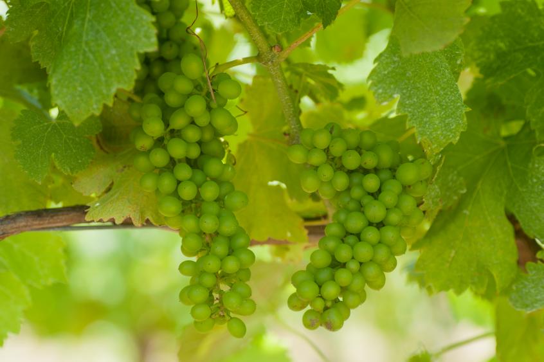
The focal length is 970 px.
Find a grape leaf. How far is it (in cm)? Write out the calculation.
Position in the image: (267, 169)
Edge pixels: (258, 76), (274, 237)
Apparent size = √((274 - 258)² + (237 - 76)²) = 162 px
Actual size ≈ 12.9 cm
Distance from the camera = focal length × actual size / apparent size = 970 × 12.9 / 162 = 77.2 cm
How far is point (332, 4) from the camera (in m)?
0.62
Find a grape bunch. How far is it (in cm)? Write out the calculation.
Position in the image: (355, 220)
Edge pixels: (332, 330), (370, 131)
Apparent size = √((370 - 332)² + (330 - 131)²) = 203 px
Actual size ≈ 13.1 cm
Distance from the camera = focal length × actual size / apparent size = 970 × 13.1 / 203 = 62.6 cm
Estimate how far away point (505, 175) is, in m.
0.75
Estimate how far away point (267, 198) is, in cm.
77.4
